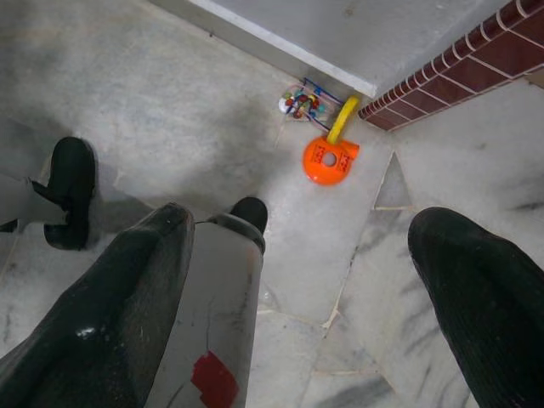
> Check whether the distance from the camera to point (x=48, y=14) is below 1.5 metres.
Yes
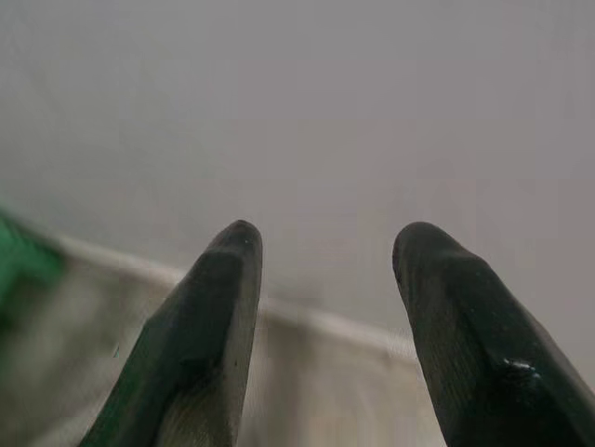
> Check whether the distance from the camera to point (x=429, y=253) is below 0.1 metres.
Yes
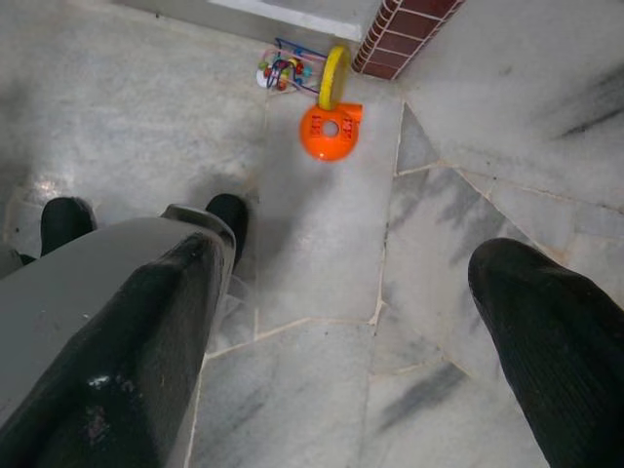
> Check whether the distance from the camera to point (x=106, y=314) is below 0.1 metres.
Yes
